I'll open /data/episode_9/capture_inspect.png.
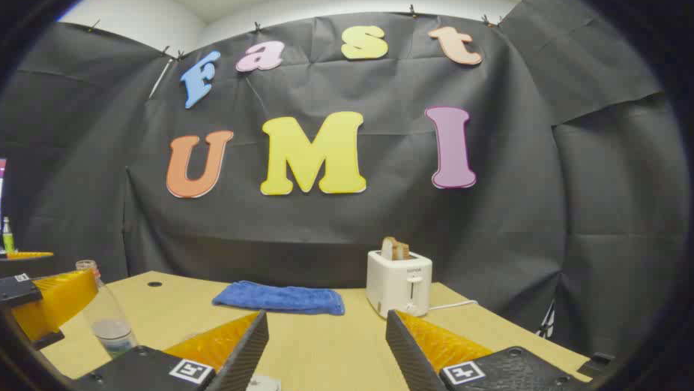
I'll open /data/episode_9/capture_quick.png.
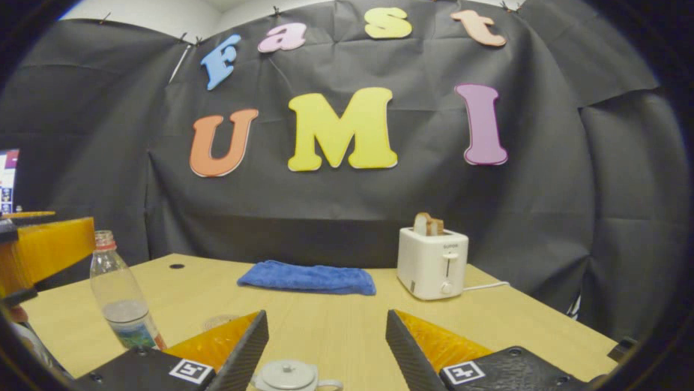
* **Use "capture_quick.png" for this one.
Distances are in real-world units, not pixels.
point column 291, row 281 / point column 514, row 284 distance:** 0.727 metres
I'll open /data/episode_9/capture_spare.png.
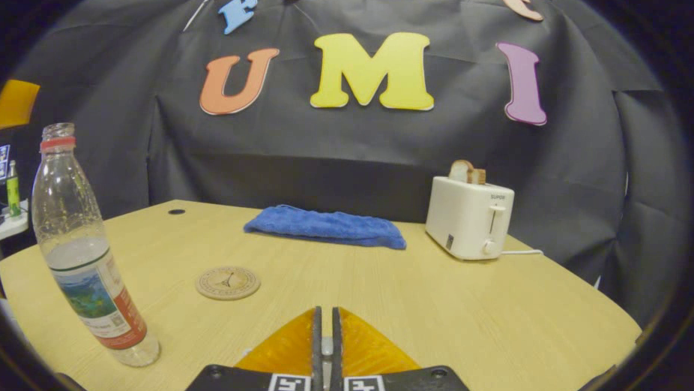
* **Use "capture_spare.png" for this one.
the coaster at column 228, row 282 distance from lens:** 0.274 metres
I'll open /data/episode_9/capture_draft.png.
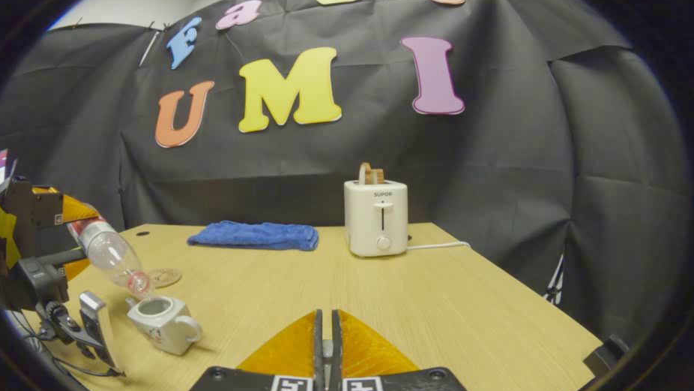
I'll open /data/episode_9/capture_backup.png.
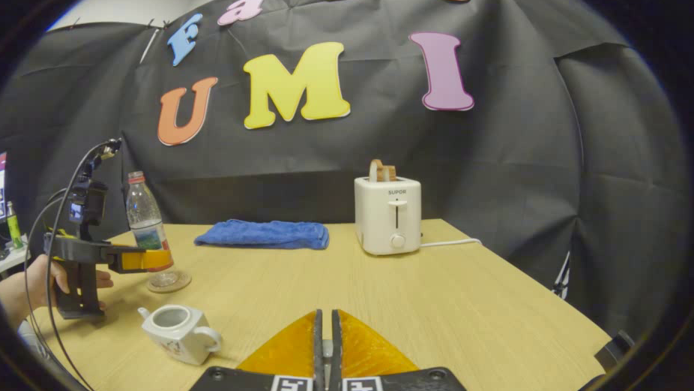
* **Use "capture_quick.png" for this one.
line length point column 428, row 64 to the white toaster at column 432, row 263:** 0.748 metres
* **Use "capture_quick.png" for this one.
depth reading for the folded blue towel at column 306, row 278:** 0.592 metres
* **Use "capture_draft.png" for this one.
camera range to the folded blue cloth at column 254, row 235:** 0.585 metres
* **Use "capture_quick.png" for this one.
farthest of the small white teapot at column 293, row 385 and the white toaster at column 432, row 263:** The white toaster
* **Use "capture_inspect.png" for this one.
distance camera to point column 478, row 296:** 0.672 metres
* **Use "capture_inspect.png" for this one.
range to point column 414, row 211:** 0.724 metres
